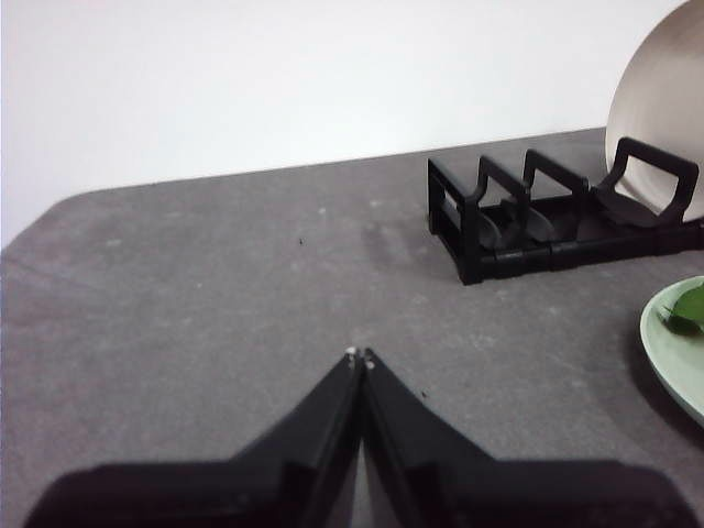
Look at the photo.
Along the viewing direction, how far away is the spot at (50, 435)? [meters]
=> approximately 0.311 m
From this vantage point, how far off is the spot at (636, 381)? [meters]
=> approximately 0.312 m
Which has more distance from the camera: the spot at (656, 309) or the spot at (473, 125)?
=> the spot at (473, 125)
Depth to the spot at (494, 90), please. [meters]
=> approximately 0.774 m
